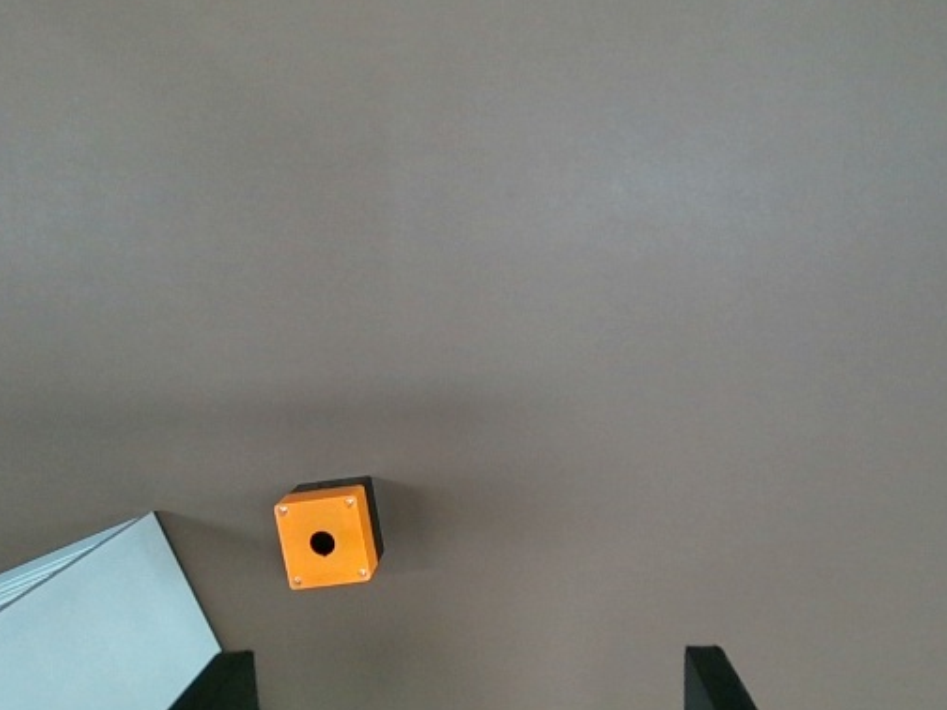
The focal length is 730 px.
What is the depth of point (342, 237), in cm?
63.6
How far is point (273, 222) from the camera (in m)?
0.635
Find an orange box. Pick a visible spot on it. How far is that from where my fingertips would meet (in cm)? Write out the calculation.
Where the fingertips would meet: at (471, 658), depth ≈ 16.4 cm
Orange box: at (329, 530), depth ≈ 61.6 cm
Forward = object depth - fingertip depth = 61.6 - 16.4 = 45.2 cm
Right of the fingertips ≈ -15.0 cm
Down from the fingertips ≈ 5.7 cm
Straight-line distance = √(forward² + right² + down²) = √(45.2² + (-15.0)² + 5.7²) = 48.0 cm
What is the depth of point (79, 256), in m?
0.644
